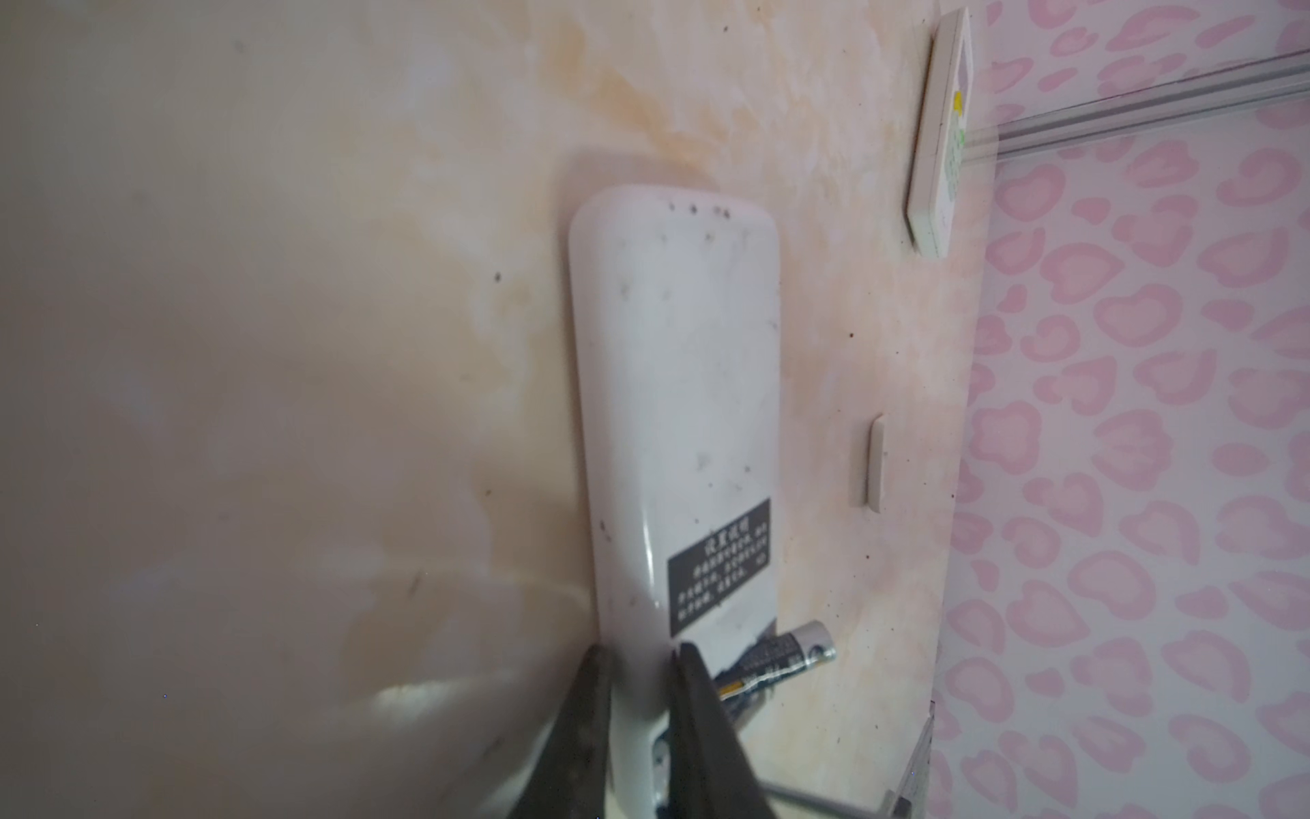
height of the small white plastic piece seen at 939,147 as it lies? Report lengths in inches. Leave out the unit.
0.7
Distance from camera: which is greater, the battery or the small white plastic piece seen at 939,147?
small white plastic piece
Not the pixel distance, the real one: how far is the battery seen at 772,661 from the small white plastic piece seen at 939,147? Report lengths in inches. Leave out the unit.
11.0
